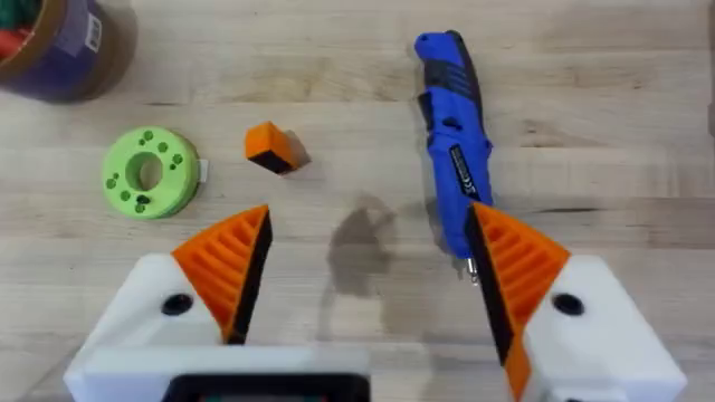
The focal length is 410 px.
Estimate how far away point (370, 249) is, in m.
0.385
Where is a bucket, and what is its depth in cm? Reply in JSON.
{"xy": [53, 72], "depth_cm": 35.7}
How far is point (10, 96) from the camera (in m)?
0.426
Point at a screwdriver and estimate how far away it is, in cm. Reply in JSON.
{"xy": [450, 99], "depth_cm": 35.5}
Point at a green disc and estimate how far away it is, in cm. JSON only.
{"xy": [150, 143], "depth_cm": 38.8}
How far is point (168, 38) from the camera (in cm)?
42.0
